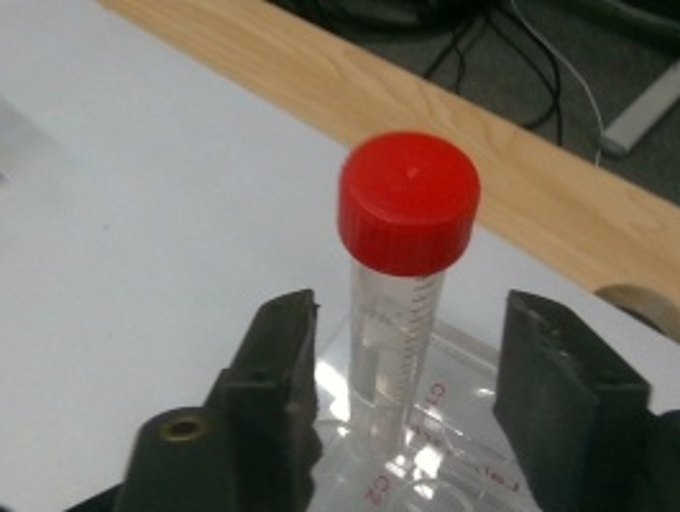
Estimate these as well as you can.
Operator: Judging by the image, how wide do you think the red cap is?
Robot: 19 mm
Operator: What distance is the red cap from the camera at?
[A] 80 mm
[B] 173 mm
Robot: A
